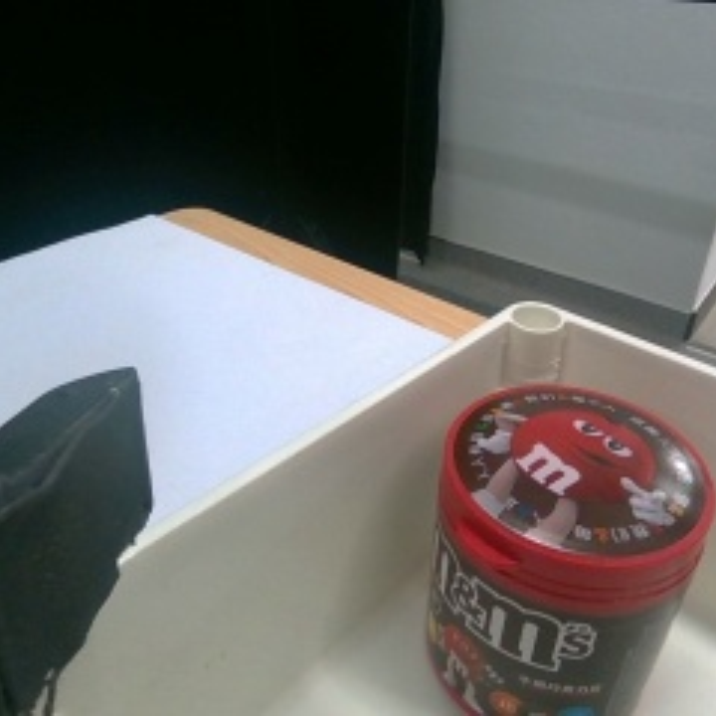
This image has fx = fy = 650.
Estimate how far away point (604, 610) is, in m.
0.138
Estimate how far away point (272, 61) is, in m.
1.289
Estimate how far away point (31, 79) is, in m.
0.951
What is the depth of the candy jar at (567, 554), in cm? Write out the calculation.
Actual size ≈ 5.8 cm
Edges: (437, 543), (695, 566)
Size in the image = √((695 - 437)² + (566 - 543)²) = 259 px
Depth = focal length × actual size / size in the image = 650 × 5.8 / 259 = 14.6 cm
